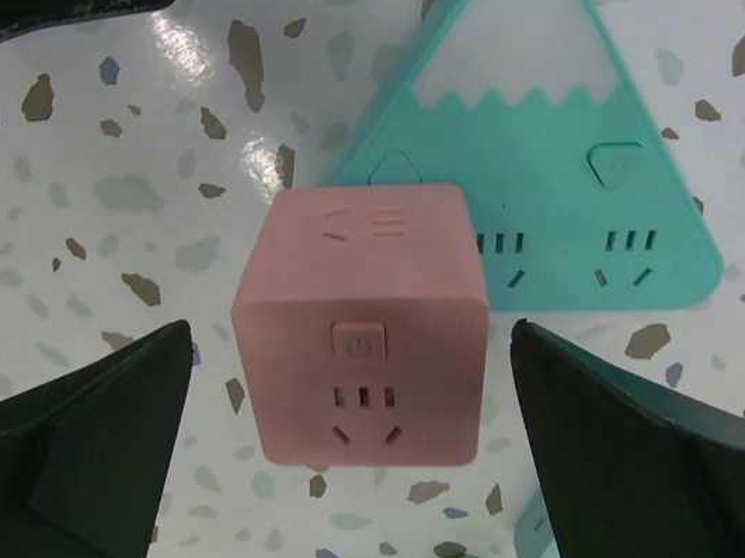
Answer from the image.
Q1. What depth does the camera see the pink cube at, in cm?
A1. approximately 12.4 cm

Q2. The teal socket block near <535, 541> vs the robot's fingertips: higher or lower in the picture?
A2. lower

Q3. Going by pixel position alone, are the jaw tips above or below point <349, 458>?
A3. above

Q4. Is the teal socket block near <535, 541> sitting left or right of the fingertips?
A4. right

